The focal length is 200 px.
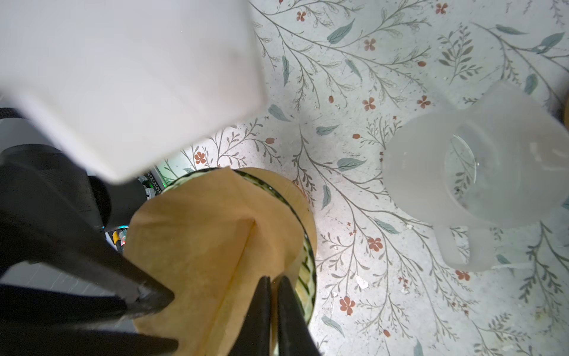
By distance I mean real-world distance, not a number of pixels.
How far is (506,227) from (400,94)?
145 mm

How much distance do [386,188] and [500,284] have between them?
143 millimetres

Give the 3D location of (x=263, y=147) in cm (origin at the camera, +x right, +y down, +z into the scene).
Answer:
(-1.5, -3.0, 24.9)

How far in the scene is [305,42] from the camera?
239 millimetres

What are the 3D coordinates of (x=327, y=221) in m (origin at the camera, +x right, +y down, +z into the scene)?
(0.061, 0.053, 0.234)

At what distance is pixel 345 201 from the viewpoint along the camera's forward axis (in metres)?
0.230

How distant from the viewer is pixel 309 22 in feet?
0.781

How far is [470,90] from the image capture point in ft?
0.678

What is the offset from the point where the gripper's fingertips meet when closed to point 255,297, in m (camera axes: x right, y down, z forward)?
(-0.007, -0.005, -0.016)

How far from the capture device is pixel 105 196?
0.218 metres

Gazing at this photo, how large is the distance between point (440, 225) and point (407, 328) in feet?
0.380

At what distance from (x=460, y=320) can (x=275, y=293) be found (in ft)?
0.810

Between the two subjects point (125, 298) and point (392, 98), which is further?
point (392, 98)

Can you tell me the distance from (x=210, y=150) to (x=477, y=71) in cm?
30.7

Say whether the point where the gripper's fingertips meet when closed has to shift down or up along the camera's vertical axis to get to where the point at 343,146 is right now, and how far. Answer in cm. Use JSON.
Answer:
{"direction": "up", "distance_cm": 7.9}

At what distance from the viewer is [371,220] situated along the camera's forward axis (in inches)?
8.85

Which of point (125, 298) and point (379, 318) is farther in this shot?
point (379, 318)

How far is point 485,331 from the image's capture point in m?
0.204

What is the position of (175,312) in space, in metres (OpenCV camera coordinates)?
(-0.053, 0.069, 0.106)

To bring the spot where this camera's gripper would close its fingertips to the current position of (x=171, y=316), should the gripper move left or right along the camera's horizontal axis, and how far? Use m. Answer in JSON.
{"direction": "left", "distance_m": 0.053}

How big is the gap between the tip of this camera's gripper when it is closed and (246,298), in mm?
36

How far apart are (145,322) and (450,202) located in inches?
7.81

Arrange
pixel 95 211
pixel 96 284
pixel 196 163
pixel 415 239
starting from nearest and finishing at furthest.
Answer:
pixel 96 284
pixel 95 211
pixel 415 239
pixel 196 163

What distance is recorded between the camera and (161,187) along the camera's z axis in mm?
276

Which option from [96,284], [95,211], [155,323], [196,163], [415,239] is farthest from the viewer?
[196,163]

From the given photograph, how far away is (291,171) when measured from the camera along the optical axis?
24.2 centimetres

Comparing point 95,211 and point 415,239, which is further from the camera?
point 415,239
